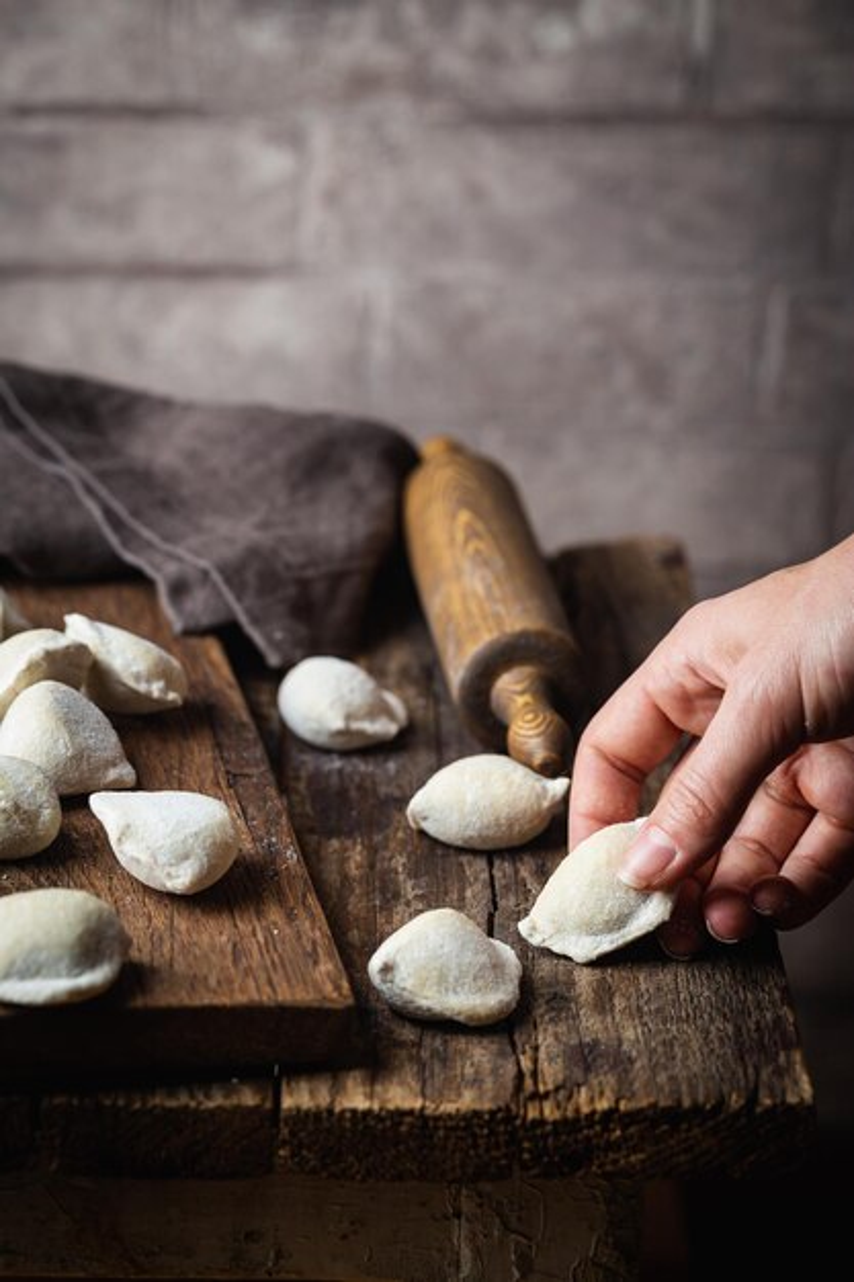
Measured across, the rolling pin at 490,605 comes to 2 in.
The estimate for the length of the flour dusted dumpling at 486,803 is 2 in.
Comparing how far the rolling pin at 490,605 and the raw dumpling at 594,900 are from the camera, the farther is the rolling pin.
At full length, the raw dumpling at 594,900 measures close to 2 in.
